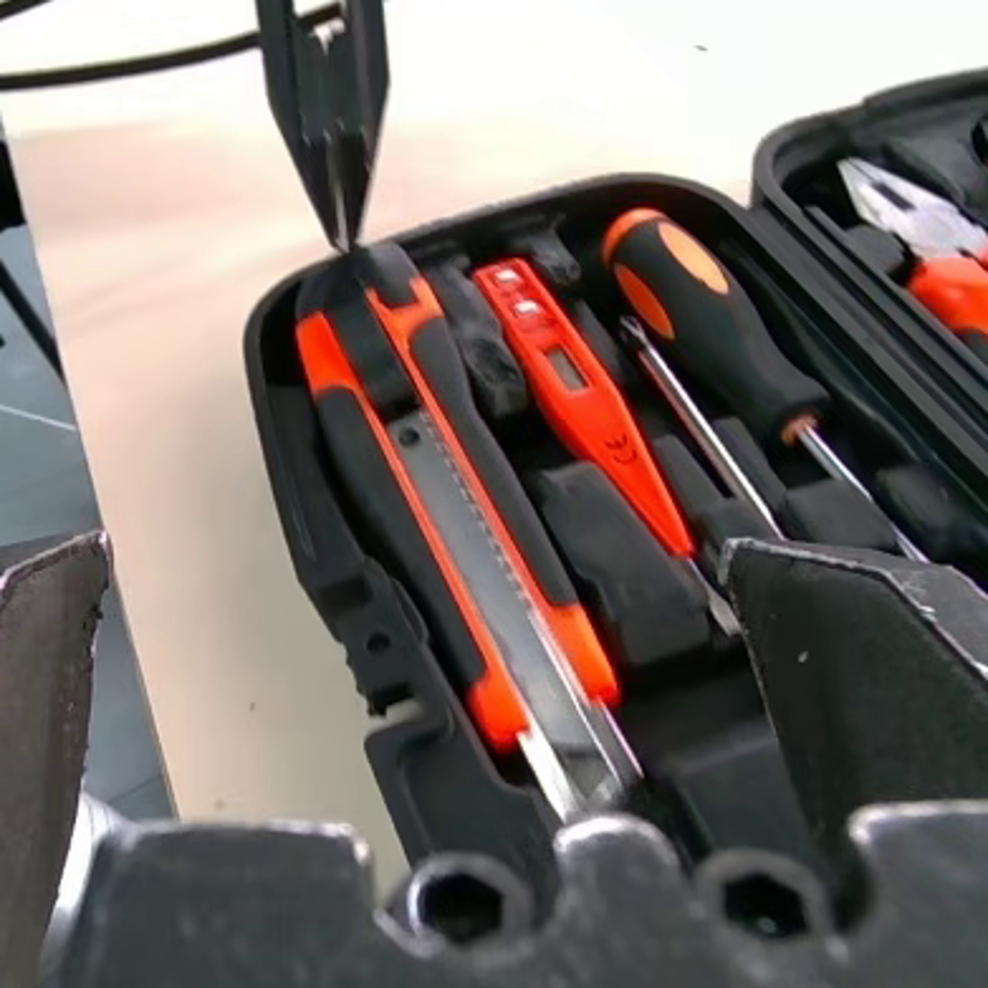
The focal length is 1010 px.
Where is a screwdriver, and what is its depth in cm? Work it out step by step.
Position in the image: (675, 286)
Opposite edges: (713, 389), (770, 336)
Size in pixels = √((770 - 713)² + (389 - 336)²) = 78 px
Physical size ≈ 1.9 cm
Distance = focal length × physical size / size in pixels = 1010 × 1.9 / 78 = 24.6 cm
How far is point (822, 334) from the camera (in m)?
0.245
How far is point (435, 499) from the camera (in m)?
0.223
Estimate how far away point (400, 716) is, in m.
0.194
